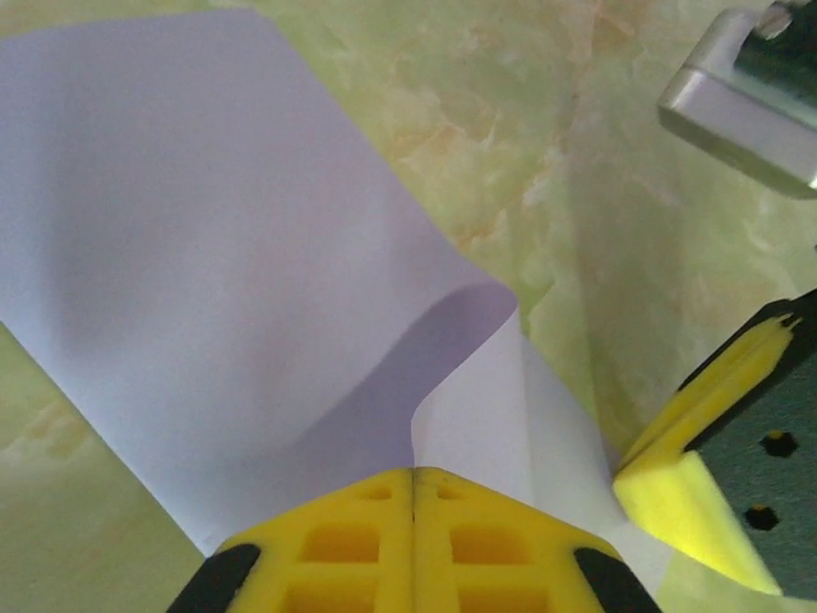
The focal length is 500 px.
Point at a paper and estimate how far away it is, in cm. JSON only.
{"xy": [225, 277], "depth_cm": 11.4}
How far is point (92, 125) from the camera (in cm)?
11.1
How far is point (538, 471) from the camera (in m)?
0.134
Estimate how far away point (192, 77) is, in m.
0.127
